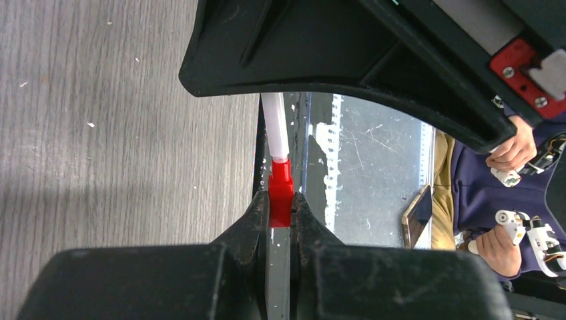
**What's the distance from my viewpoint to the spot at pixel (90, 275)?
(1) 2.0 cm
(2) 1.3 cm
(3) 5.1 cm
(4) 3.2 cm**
4

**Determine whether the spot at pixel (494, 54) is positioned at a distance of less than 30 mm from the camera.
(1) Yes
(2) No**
2

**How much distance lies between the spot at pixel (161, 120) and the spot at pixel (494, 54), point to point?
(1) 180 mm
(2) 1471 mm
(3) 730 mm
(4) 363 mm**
1

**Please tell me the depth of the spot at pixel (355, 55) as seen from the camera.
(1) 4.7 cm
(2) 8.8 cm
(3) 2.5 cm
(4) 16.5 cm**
2

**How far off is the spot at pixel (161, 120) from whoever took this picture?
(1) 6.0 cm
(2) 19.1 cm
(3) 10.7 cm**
2

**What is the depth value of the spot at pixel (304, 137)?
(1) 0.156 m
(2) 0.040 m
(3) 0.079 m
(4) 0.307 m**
4

